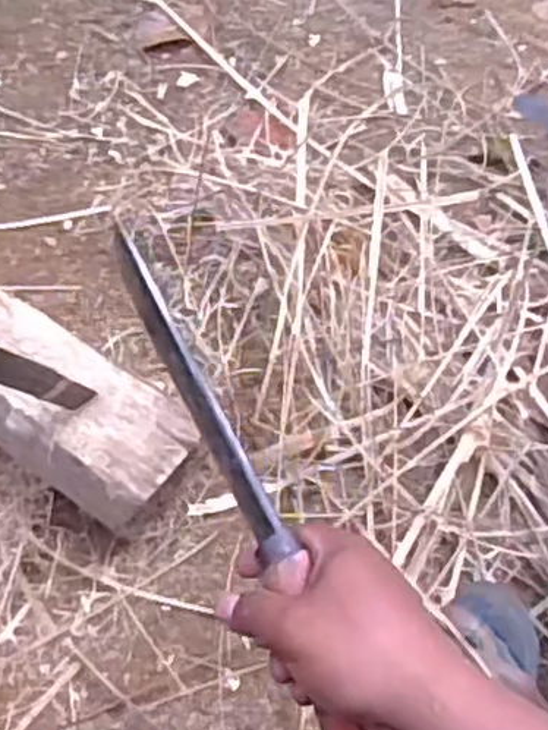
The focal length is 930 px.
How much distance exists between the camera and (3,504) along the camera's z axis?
955mm

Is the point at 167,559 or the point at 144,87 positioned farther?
the point at 144,87

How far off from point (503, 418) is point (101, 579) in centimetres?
44.0

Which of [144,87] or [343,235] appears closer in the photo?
[343,235]

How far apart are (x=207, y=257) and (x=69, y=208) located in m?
0.20

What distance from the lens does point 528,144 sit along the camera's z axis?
1.19 metres

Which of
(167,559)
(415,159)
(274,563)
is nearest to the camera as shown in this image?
(274,563)

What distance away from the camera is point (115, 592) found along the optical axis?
91.5 cm

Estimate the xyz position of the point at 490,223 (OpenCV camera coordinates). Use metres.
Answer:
(0.268, -0.175, 1.125)

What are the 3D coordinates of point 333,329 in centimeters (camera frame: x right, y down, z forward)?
(6.5, -4.0, 100.5)

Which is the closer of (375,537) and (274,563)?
(274,563)

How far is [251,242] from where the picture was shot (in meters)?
1.08

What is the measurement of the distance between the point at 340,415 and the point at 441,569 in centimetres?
18.4

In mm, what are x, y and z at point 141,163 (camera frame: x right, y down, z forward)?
(-166, -255, 1161)

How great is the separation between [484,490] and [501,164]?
1.425 feet

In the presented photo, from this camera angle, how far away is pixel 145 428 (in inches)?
34.13

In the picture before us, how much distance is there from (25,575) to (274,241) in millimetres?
430

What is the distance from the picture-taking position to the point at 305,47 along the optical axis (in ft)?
4.20

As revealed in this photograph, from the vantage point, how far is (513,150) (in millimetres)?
1146

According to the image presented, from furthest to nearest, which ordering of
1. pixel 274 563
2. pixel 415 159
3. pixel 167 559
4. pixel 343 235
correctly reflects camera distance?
pixel 415 159 → pixel 343 235 → pixel 167 559 → pixel 274 563

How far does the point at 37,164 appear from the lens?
1.17 meters

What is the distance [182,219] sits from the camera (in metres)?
1.09

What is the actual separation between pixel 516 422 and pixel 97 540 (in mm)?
446
